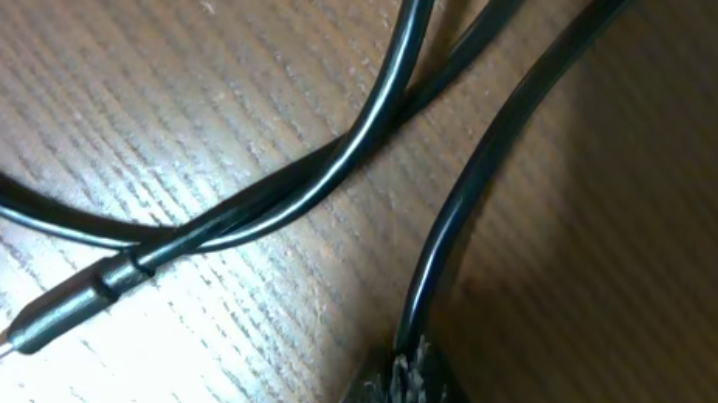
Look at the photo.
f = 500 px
Relative to the camera, the point at (534, 369) sits at a depth of 10 centimetres.
The point at (73, 276) lies at a distance from the point at (690, 298) of about 12 centimetres.
The point at (690, 298) has a depth from the camera of 10 centimetres.
The point at (410, 51) lies at a distance from the point at (534, 369) of about 7 centimetres.
From the viewpoint of this photo, the point at (717, 374) is 10 centimetres away.
The camera sees the point at (73, 276) at a depth of 10 centimetres.
Seen from the camera, the point at (365, 103) lies at a depth of 10 centimetres.
